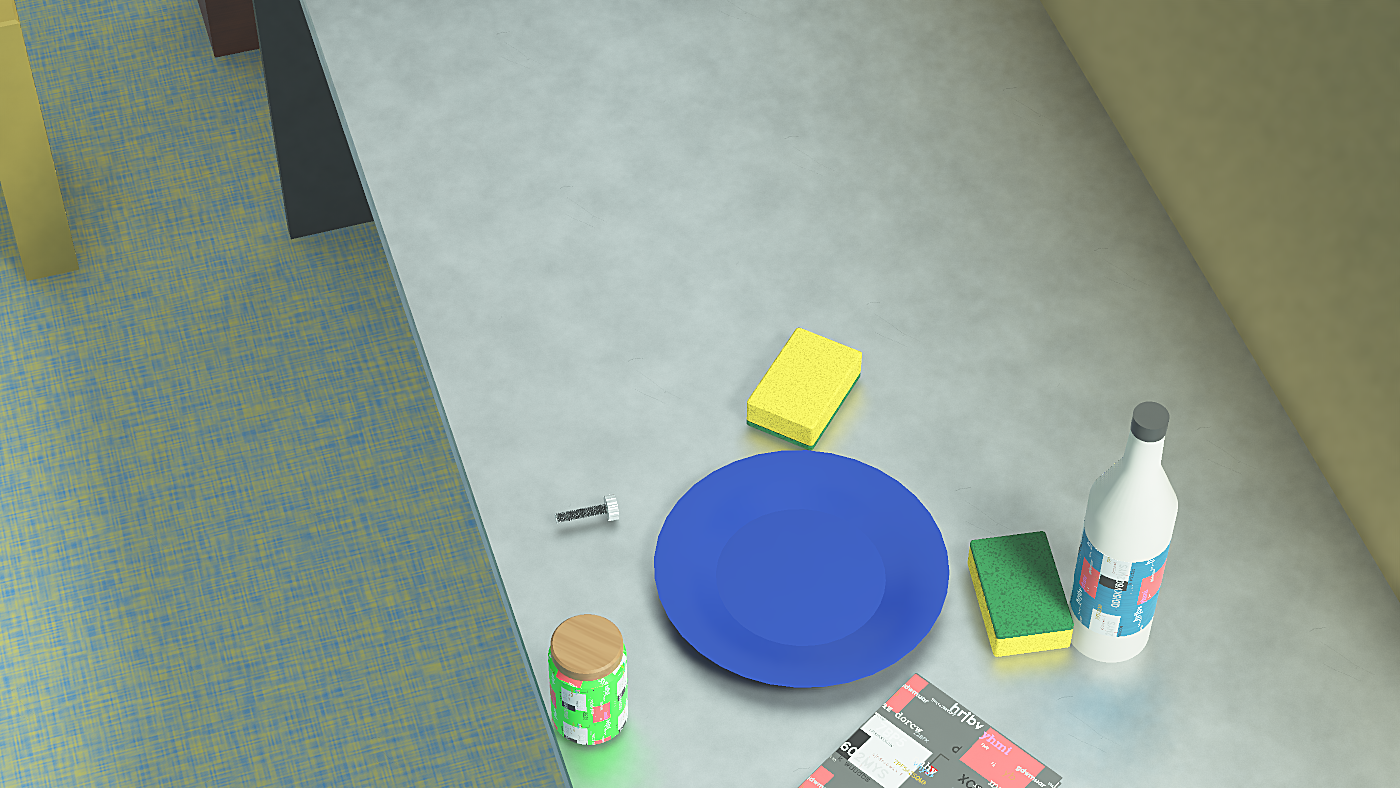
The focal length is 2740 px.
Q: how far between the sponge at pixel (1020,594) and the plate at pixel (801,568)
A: 0.20 meters
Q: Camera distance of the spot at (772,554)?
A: 2.53 meters
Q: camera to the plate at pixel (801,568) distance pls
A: 2.52 meters
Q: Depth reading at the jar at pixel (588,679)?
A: 2.32 meters
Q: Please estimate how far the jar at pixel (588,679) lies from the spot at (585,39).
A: 0.92 meters
